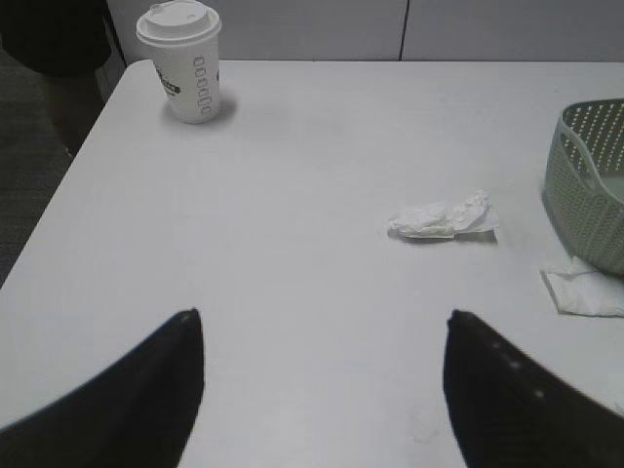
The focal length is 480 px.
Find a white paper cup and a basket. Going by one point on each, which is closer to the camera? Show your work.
White paper cup: at (178, 29), depth ≈ 50.3 cm
Basket: at (583, 184), depth ≈ 42.1 cm
Comparison: 42.1 < 50.3
Answer: basket
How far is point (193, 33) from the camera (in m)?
0.510
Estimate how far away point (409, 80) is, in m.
0.667
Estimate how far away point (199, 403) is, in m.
0.117
